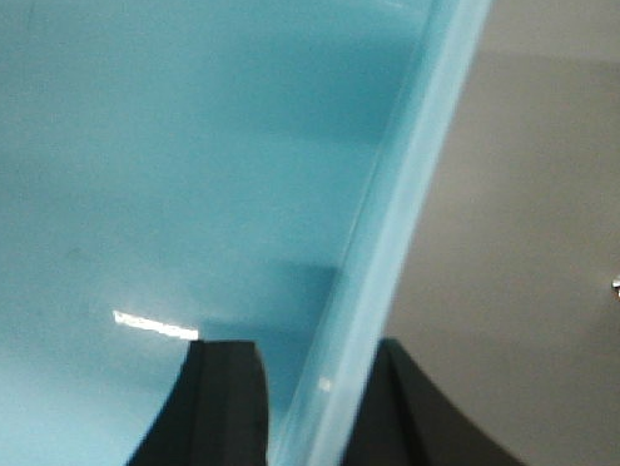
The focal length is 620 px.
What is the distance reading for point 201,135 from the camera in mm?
190

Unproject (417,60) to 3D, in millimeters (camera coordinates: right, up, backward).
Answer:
(33, 53, -190)

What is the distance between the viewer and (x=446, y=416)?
8.9 cm

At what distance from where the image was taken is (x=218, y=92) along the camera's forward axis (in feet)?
0.62

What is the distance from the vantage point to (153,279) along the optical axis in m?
0.19

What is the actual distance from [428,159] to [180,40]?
0.11 meters

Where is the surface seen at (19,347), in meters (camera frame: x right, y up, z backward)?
(-0.092, -0.036, -0.196)

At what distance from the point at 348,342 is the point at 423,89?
0.334ft

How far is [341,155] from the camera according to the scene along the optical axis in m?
0.19

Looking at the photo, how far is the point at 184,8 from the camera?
18.9 cm

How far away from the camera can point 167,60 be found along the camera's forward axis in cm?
19.1

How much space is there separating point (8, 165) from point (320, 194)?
3.92 inches

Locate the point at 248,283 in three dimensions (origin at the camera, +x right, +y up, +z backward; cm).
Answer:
(-1.9, -1.6, -19.0)

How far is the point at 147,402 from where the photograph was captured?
19.4 cm

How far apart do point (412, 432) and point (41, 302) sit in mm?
148

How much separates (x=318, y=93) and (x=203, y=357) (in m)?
0.11

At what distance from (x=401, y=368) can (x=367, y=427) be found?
0.01 meters

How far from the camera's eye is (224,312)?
0.623ft
